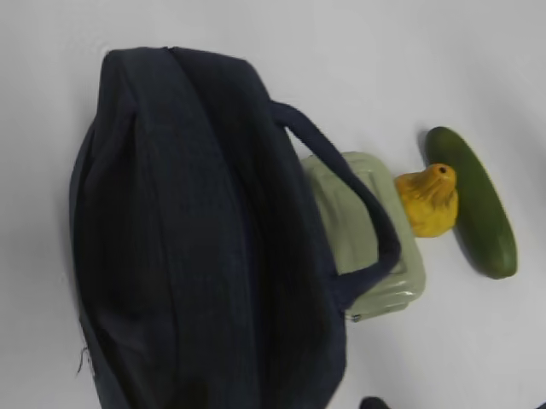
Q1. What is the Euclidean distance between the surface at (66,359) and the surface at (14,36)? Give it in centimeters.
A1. Around 31.0 cm.

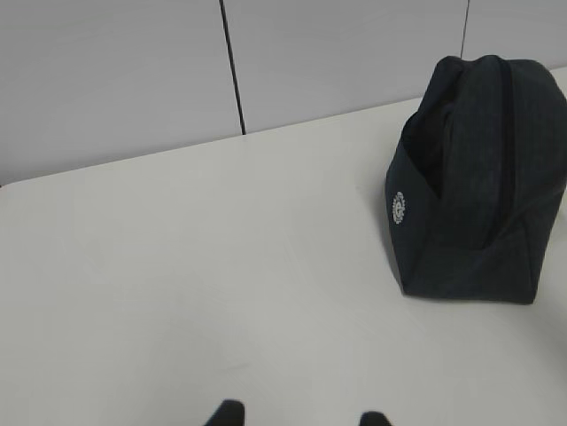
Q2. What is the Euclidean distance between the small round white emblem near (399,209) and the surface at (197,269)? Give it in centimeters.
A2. Around 22.7 cm.

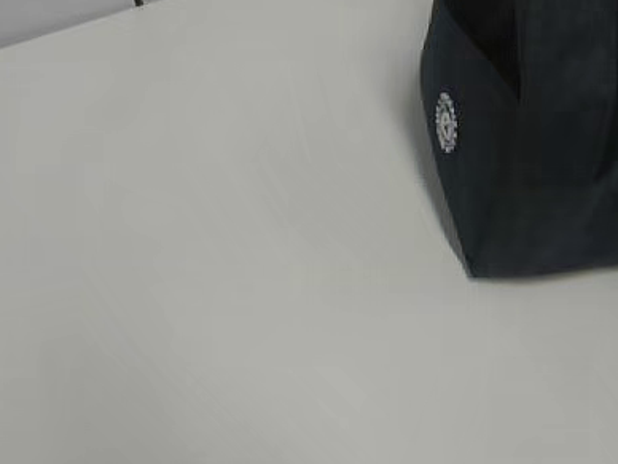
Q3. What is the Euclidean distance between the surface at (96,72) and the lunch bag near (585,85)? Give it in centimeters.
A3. Around 37.8 cm.

